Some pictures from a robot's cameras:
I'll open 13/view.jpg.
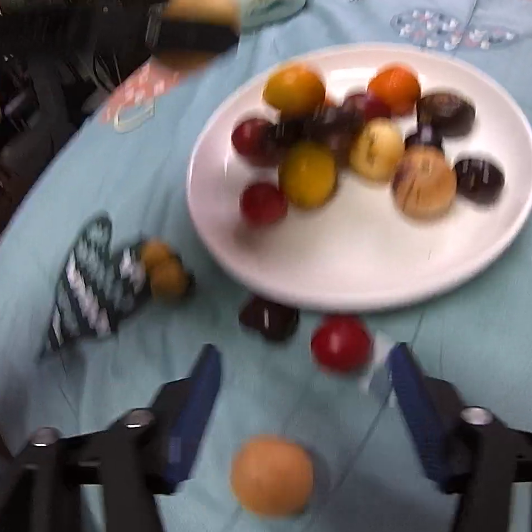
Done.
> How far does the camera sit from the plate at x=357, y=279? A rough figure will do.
20 cm
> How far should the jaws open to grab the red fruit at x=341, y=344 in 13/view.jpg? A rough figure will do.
3 cm
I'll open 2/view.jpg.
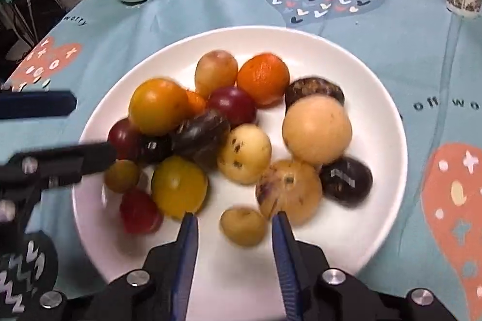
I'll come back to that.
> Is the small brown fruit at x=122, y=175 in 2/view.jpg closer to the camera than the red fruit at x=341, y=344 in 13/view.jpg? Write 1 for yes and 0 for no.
0
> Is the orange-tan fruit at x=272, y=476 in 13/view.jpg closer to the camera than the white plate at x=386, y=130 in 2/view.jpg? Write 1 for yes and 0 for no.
1
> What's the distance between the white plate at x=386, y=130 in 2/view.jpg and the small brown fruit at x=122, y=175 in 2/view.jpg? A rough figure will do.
19 cm
